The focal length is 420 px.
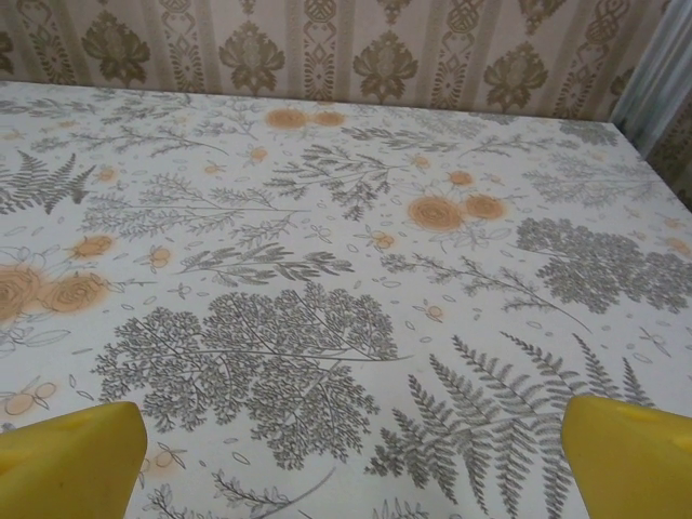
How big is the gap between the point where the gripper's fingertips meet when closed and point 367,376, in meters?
0.13

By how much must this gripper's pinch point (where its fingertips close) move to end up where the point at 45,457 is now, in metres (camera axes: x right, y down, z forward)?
(-0.050, -0.004, -0.026)

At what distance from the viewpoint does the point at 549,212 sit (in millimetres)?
329

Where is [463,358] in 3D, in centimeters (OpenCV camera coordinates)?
(6.3, 5.4, 23.1)

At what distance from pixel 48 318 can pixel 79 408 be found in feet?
0.21

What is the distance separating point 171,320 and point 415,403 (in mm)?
140

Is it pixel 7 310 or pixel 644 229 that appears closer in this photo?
pixel 7 310

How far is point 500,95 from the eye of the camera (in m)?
0.47

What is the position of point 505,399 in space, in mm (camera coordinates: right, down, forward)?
(80, 72, 215)

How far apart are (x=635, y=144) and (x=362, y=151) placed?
0.32m

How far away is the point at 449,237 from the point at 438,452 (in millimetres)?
152

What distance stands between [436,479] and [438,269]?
0.426ft

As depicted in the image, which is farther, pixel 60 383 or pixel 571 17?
pixel 571 17

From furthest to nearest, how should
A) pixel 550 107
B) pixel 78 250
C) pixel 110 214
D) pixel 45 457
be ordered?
pixel 550 107
pixel 110 214
pixel 78 250
pixel 45 457

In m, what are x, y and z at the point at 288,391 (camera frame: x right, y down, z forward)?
(-0.030, 0.066, 0.210)

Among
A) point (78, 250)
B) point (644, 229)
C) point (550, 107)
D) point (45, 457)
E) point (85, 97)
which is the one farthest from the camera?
point (550, 107)

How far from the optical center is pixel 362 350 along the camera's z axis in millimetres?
230

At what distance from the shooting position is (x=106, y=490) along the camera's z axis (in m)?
0.08

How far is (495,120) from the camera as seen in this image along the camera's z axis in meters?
0.43

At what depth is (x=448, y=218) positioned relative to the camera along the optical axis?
12.37 inches

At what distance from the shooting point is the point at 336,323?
241 mm

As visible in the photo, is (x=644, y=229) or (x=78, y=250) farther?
(x=644, y=229)

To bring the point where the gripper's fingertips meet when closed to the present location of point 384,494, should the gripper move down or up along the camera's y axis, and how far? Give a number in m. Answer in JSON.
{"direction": "down", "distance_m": 0.066}

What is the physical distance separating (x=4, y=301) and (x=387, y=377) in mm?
219

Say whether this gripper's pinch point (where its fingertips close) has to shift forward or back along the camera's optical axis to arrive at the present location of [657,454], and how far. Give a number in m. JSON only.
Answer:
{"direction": "back", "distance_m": 0.026}

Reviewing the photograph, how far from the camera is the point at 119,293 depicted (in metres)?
0.25

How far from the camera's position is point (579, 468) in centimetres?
8.9
